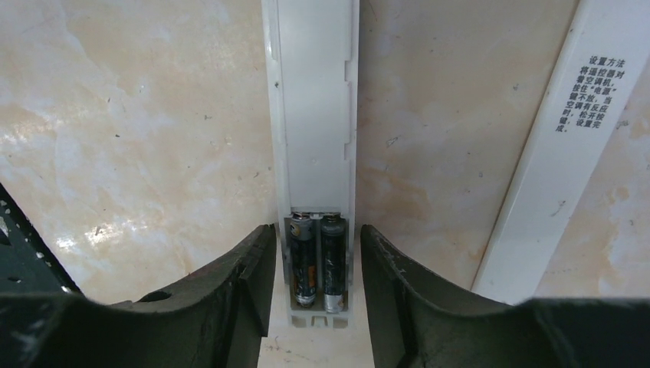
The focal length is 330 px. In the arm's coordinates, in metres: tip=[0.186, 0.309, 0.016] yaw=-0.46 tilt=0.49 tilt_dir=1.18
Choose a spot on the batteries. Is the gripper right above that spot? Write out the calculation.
Batteries: pixel (303, 261)
Spot straight below the gripper: (316, 231)
Gap right in the picture ≈ -0.004 m
Gap up in the picture ≈ -0.002 m
Picture right, in the arm's axes = (cos(yaw), sin(yaw)) = (cos(-0.46), sin(-0.46)) = (0.896, -0.444)
Picture up, in the arm's axes = (-sin(yaw), cos(yaw)) = (0.444, 0.896)
Move = gap right × picture right + gap up × picture up = -0.004 × (0.896, -0.444) + (-0.002) × (0.444, 0.896) = (-0.004, 0.000) m
New position = tip + move = (0.186, 0.309) + (-0.004, 0.000) = (0.182, 0.309) m
Distance to move = √((-0.004)² + 0.000²) = 0.004 m
Lined up (within 0.02 m)? 0.004 < 0.02, so yes
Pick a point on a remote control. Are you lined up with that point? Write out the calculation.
Remote control: pixel (315, 115)
Spot straight below the gripper: (316, 231)
Gap right in the picture ≈ 0.000 m
Gap up in the picture ≈ 0.056 m
Picture right, in the arm's axes = (cos(yaw), sin(yaw)) = (cos(-0.46), sin(-0.46)) = (0.896, -0.444)
Picture up, in the arm's axes = (-sin(yaw), cos(yaw)) = (0.444, 0.896)
Move = gap right × picture right + gap up × picture up = 0.000 × (0.896, -0.444) + 0.056 × (0.444, 0.896) = (0.025, 0.050) m
New position = tip + move = (0.186, 0.309) + (0.025, 0.050) = (0.211, 0.359) m
Distance to move = √(0.025² + 0.050²) = 0.056 m
Lined up (within 0.02 m)? 0.056 ≥ 0.02, so no
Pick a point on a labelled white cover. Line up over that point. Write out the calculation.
Labelled white cover: pixel (567, 138)
Spot straight below the gripper: (316, 231)
Gap right in the picture ≈ 0.098 m
Gap up in the picture ≈ 0.045 m
Picture right, in the arm's axes = (cos(yaw), sin(yaw)) = (cos(-0.46), sin(-0.46)) = (0.896, -0.444)
Picture up, in the arm's axes = (-sin(yaw), cos(yaw)) = (0.444, 0.896)
Move = gap right × picture right + gap up × picture up = 0.098 × (0.896, -0.444) + 0.045 × (0.444, 0.896) = (0.108, -0.003) m
New position = tip + move = (0.186, 0.309) + (0.108, -0.003) = (0.294, 0.306) m
Distance to move = √(0.108² + (-0.003)²) = 0.108 m
Lined up before the move (within 0.02 m)? 0.108 ≥ 0.02, so no
